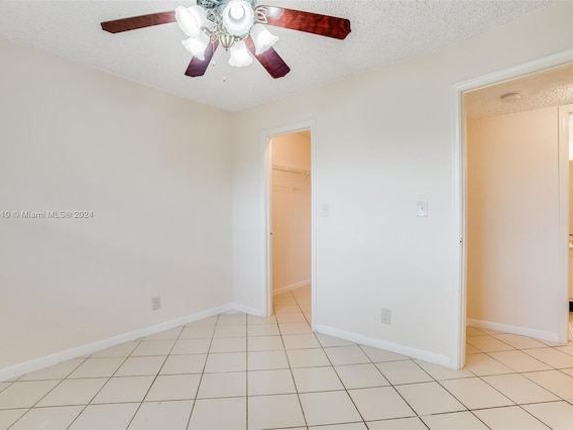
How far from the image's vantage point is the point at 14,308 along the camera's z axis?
2.06 metres

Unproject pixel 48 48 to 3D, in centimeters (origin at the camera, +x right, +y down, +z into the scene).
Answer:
(-174, -121, 216)

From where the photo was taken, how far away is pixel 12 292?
205 centimetres

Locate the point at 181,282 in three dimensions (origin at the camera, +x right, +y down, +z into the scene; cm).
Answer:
(-109, 70, 306)

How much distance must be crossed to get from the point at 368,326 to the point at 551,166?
7.28 feet

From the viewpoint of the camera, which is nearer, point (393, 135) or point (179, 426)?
point (179, 426)

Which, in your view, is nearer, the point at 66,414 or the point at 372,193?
the point at 66,414

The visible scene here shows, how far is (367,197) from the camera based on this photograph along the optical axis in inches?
99.9

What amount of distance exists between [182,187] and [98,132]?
87cm

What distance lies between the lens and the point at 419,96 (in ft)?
7.50

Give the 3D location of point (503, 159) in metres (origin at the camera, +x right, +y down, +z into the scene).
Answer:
(2.16, -0.55, 2.94)

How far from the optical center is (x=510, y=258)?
2.90 m

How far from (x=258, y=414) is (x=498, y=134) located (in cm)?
326

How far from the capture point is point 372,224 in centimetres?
251

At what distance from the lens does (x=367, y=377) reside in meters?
2.04

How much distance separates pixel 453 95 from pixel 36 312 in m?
3.41

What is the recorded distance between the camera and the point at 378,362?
88.2 inches

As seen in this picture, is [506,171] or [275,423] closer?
[275,423]

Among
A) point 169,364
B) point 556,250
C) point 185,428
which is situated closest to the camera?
point 185,428

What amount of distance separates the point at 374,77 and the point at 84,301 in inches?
119

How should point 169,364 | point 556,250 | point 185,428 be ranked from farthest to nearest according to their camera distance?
point 556,250 > point 169,364 > point 185,428

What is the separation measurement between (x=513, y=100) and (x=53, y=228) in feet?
12.7

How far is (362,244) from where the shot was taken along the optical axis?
8.45 feet
